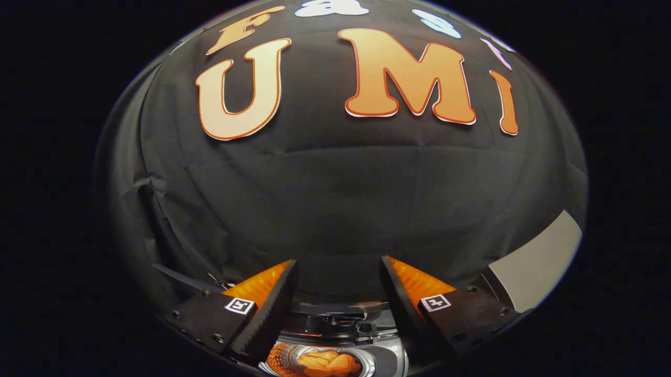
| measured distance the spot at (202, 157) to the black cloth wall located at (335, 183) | 45.5 centimeters |
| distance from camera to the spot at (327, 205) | 47.1 centimeters |
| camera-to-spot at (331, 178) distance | 43.7 centimeters |
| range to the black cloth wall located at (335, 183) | 44.3 centimeters |
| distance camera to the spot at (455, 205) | 46.5 centimeters |
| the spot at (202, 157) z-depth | 41.5 centimeters |
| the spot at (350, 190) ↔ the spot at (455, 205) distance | 34.9 centimeters |
